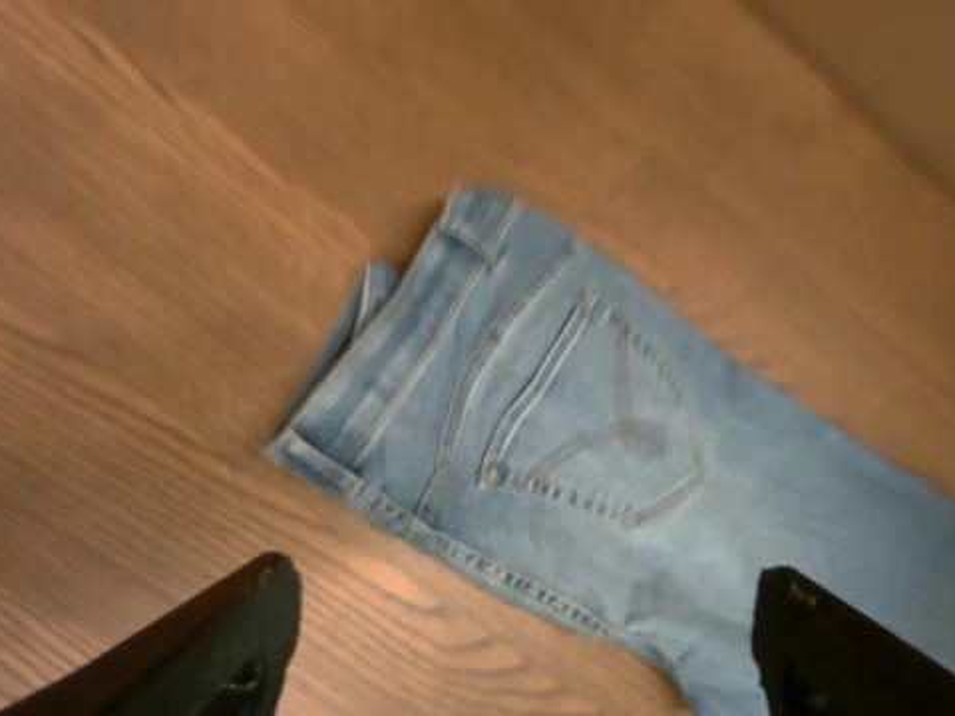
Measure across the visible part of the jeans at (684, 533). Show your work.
Real size ≈ 22.3 cm
Edges: (618, 641), (773, 389)
Size in the image = √((773 − 618)² + (641 − 389)²) = 296 px
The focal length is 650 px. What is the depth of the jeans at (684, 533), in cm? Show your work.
Depth = focal length × real size ÷ size in the image = 650 × 22.3 ÷ 296 = 49.0 cm
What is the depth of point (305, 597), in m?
0.394
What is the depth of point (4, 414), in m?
0.366
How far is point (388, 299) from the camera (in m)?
0.435
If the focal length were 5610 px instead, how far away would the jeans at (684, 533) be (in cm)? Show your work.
Depth = focal length × real size ÷ size in the image = 5610 × 22.3 ÷ 296 = 422.6 cm
